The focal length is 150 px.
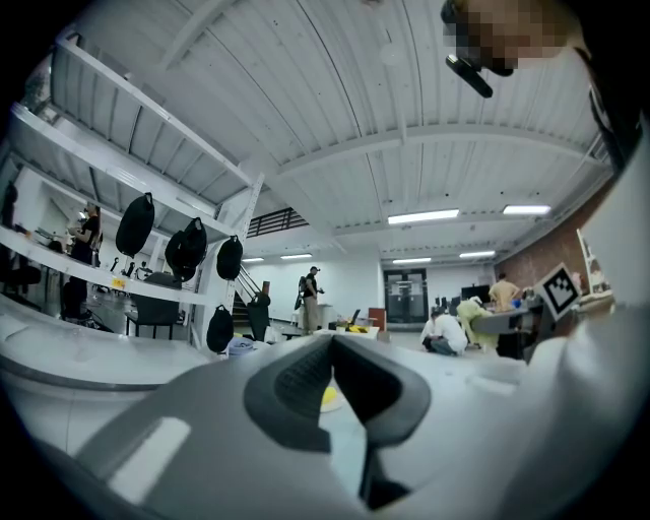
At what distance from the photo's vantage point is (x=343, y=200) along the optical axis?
111.41 inches

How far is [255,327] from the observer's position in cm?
142.6

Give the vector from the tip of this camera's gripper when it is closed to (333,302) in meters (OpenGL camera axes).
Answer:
(0.136, -1.213, -4.254)

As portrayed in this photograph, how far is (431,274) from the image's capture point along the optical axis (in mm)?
4428

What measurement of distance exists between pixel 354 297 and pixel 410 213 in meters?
2.69

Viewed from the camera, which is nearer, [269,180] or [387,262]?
[269,180]

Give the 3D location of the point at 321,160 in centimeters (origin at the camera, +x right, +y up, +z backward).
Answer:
(-9.2, 124.4, -174.2)

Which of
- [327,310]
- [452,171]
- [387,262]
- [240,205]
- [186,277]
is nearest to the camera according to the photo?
[186,277]

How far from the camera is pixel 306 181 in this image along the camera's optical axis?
237.8cm

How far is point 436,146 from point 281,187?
227.6cm

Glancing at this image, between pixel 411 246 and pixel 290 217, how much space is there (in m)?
3.81

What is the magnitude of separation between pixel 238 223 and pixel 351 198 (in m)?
2.23

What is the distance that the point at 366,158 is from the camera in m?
1.89

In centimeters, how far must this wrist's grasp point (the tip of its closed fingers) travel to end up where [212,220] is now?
95.6

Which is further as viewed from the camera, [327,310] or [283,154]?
[327,310]

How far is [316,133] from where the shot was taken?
5.139ft

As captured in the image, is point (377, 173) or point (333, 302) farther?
point (333, 302)

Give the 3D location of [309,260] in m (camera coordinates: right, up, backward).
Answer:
(-0.642, -0.052, -5.005)

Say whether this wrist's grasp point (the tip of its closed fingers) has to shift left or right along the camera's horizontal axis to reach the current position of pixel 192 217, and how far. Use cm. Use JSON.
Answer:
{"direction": "left", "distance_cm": 71.8}

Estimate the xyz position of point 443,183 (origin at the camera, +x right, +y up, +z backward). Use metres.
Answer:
(1.921, 1.271, -2.057)

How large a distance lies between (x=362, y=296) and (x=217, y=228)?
395.1 centimetres

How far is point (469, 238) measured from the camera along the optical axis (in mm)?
3531

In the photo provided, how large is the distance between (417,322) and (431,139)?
15.237ft

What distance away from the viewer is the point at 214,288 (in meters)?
1.09

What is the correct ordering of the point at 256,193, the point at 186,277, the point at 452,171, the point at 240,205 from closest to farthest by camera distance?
the point at 186,277
the point at 256,193
the point at 240,205
the point at 452,171

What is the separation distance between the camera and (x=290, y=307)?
4711 mm

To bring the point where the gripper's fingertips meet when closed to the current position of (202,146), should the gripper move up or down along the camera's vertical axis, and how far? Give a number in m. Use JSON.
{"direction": "up", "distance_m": 0.731}
